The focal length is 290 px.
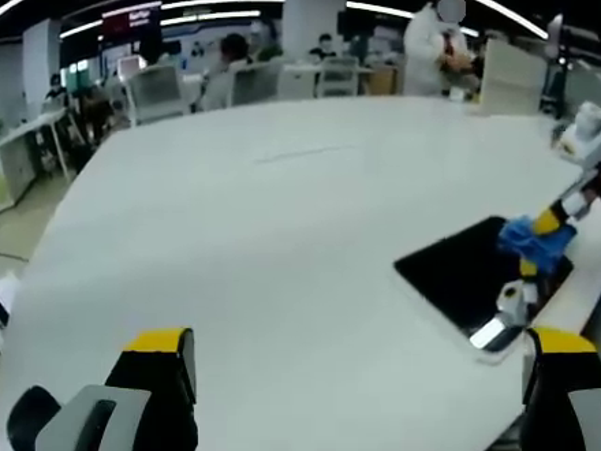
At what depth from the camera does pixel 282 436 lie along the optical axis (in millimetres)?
175

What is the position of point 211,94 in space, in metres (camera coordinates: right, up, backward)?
(-0.689, 0.928, -1.909)

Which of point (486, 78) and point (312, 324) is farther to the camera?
point (486, 78)

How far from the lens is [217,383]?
21.3cm

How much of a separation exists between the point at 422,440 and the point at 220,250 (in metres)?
0.30

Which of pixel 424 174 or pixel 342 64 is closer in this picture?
pixel 424 174

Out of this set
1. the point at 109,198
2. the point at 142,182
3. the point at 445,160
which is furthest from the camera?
the point at 445,160

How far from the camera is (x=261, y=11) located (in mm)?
3475

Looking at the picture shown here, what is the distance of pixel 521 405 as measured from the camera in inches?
6.12

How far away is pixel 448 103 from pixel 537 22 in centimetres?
459.1

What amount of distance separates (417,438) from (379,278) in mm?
179

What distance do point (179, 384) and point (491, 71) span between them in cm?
142.8

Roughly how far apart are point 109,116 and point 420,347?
3.60 meters

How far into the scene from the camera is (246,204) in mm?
449

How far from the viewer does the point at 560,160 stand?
61.8cm

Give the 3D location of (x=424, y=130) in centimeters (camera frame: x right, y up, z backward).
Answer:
(37.2, 28.9, -79.3)

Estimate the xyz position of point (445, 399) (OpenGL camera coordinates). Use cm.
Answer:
(10.9, -14.5, -18.2)

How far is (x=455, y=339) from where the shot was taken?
22.8cm

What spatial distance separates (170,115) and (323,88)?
1.96m

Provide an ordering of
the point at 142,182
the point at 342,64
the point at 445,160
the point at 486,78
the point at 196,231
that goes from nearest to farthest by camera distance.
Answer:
the point at 196,231 < the point at 142,182 < the point at 445,160 < the point at 486,78 < the point at 342,64

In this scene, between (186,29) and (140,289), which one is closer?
(140,289)

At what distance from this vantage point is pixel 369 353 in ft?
0.76

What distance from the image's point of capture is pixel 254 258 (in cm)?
34.4
